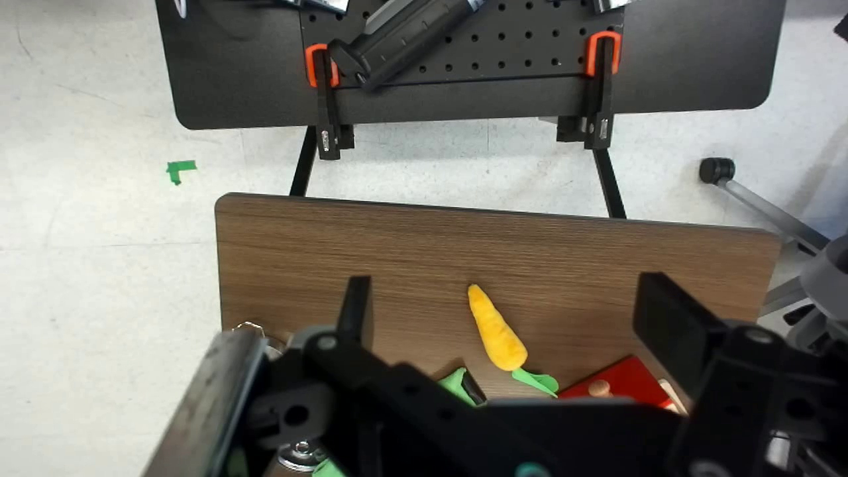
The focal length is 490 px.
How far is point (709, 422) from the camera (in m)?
0.081
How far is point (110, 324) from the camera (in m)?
1.476
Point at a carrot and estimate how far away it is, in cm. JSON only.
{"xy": [497, 331], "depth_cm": 53.4}
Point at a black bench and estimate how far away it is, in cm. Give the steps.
Position in the image: (232, 79)
Opposite edges: (175, 109), (735, 109)
Span in pixels = 735 − 175 = 560 px
Actual span ≈ 58.3 cm
Depth = focal length × actual span ÷ span in pixels = 490 × 58.3 ÷ 560 = 51.0 cm
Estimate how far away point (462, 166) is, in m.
1.255
